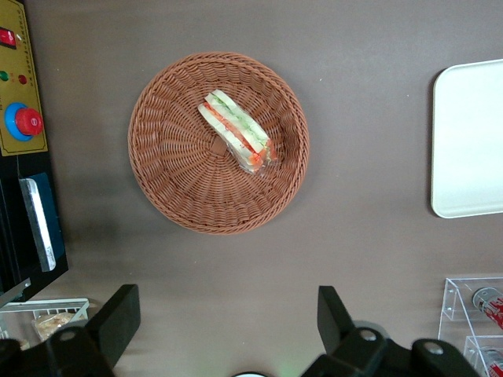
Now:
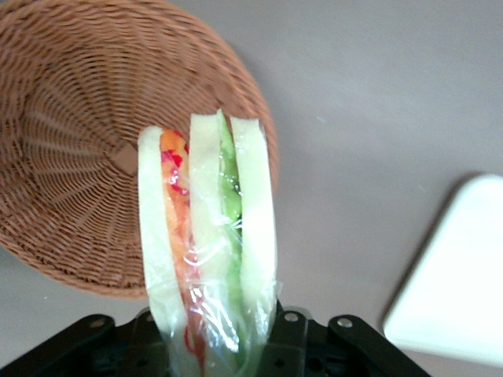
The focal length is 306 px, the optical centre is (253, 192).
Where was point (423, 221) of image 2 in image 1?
[420, 117]
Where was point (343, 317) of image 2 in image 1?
on the gripper
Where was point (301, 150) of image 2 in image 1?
[316, 102]
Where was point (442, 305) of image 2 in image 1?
[471, 175]
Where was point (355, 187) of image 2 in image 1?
[361, 112]
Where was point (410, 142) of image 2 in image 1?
[383, 69]
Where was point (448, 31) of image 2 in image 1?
out of view
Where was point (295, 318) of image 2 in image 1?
on the gripper
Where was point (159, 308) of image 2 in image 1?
moved
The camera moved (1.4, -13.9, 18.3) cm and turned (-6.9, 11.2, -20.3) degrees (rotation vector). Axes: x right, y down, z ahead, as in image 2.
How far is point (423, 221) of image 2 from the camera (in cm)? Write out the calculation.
Match in image 1: (420, 117)
Lens distortion: small
With the camera's turn undone = (420, 117) rotated by (6.9, -11.2, 20.3) degrees = (373, 135)
Parallax in y = 135 - 221 = -86 px
Pixels from centre = 135 - 192 = -57 px
Depth = (focal length × move down - pixels from centre × move ahead) / parallax = (306 × (-13.9) - (-57) × 18.3) / (-86) = (-4253.4 - (-1043.1)) / (-86) = -3210.3 / (-86) = 37.3 cm
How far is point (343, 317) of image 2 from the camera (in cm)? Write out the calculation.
Match in image 1: it moves with the camera, so can't triangulate
Depth ≈ 11.3 cm
